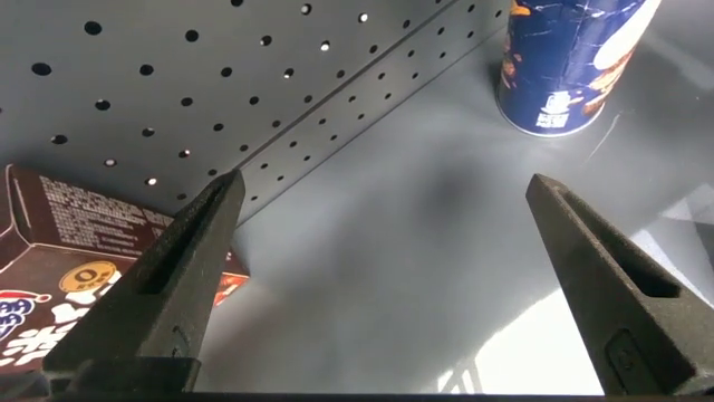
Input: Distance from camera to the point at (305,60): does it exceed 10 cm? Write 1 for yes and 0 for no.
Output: 1
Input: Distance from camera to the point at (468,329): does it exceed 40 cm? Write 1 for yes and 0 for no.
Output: 0
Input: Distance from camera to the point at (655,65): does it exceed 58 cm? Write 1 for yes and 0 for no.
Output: 0
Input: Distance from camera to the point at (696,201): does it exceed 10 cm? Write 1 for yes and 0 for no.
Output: 1
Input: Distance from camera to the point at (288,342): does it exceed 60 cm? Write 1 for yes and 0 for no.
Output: 0
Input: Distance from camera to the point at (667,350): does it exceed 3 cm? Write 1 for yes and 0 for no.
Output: 1
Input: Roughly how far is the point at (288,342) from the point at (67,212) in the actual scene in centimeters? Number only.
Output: 14.1
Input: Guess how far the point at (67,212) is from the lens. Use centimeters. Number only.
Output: 16.1
